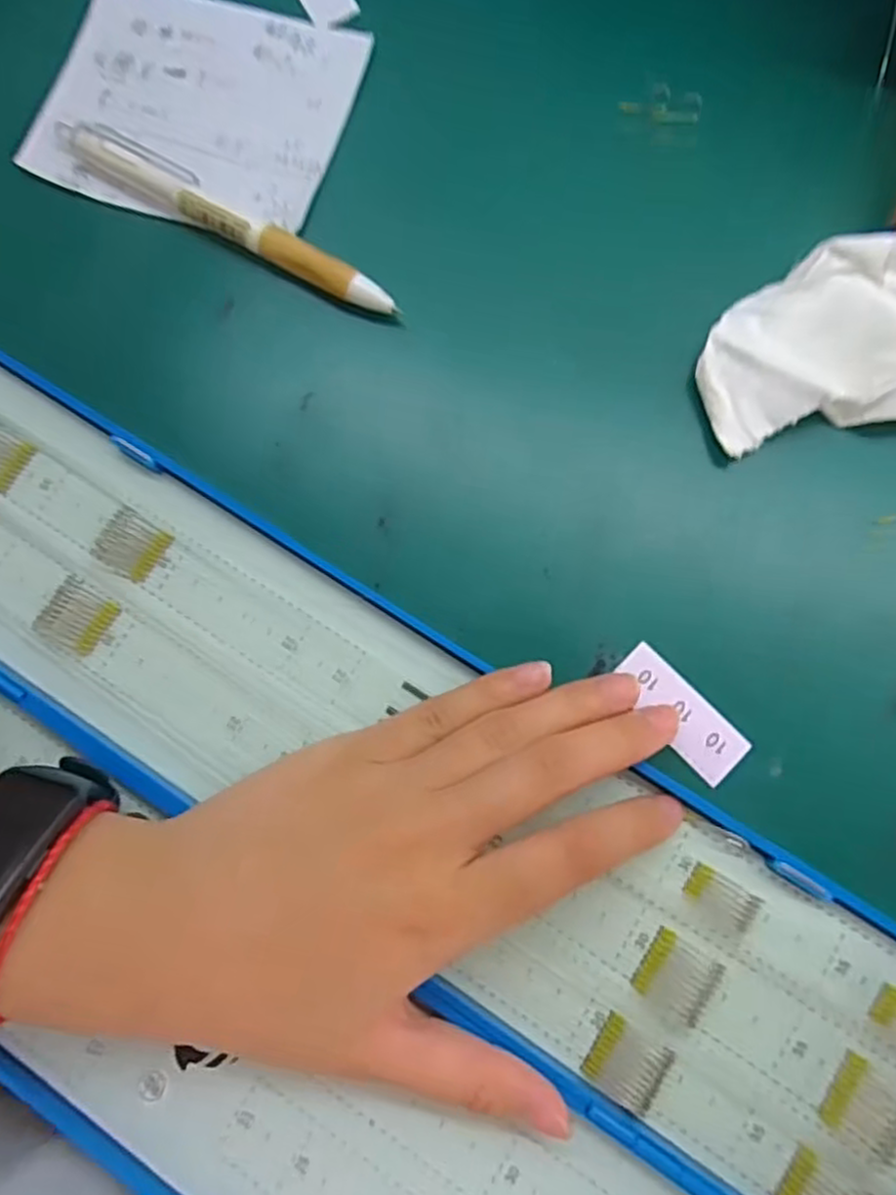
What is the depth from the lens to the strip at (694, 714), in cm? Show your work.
Opposite edges: (622, 660), (734, 769)
Real size across the line of sight ~ 4.9 cm
Size in pixels = sqrt((734 - 622)**2 + (769 - 660)**2) = 156 px
Focal length ~ 730 px
Depth = focal length * real size / size in pixels = 730 * 4.9 / 156 = 22.9 cm
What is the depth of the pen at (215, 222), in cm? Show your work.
Opposite edges: (67, 137), (397, 311)
Real size across the line of sight ~ 13.4 cm
Size in pixels = sqrt((397 - 67)**2 + (311 - 137)**2) = 373 px
Depth = focal length * real size / size in pixels = 730 * 13.4 / 373 = 26.2 cm
